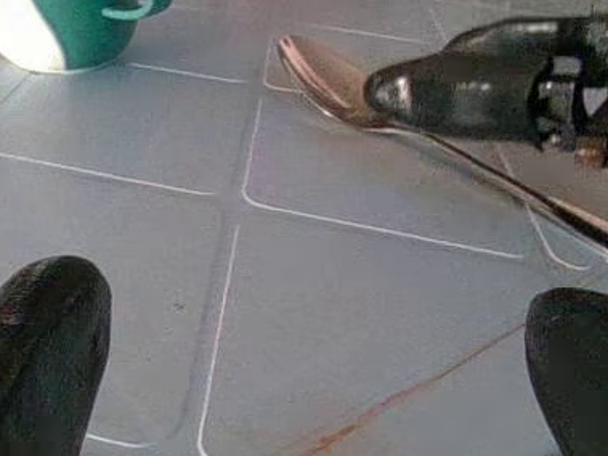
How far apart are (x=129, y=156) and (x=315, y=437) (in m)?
0.14

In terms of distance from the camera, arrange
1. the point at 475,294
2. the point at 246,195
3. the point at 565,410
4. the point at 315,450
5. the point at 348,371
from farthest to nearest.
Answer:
the point at 246,195, the point at 475,294, the point at 348,371, the point at 315,450, the point at 565,410

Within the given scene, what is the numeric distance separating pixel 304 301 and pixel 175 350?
1.67 inches

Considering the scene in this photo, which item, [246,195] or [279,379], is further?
[246,195]

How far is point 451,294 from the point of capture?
0.669 ft

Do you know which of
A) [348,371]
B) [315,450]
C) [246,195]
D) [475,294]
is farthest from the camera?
[246,195]

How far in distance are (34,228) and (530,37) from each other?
174 mm

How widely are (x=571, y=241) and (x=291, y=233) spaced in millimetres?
101

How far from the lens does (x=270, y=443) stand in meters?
0.15

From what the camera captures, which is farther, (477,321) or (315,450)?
(477,321)

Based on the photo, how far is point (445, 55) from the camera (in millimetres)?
239

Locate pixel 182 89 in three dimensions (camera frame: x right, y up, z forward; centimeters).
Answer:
(-5.8, 6.5, 30.8)

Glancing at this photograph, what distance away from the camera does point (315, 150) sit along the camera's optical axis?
0.891 ft

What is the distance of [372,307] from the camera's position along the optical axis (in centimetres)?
19.5

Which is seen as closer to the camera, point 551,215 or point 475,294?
point 475,294

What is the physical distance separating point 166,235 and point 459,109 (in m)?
0.11

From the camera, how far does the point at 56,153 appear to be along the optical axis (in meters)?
0.25

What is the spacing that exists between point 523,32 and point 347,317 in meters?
0.11

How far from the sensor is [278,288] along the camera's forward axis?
197 mm

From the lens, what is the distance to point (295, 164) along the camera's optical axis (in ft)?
0.85

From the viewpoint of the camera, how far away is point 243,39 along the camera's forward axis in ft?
1.23

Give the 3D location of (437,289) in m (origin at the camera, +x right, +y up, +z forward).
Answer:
(0.041, -0.019, 0.205)

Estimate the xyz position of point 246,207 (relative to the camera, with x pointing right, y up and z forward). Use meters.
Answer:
(-0.021, 0.007, 0.231)
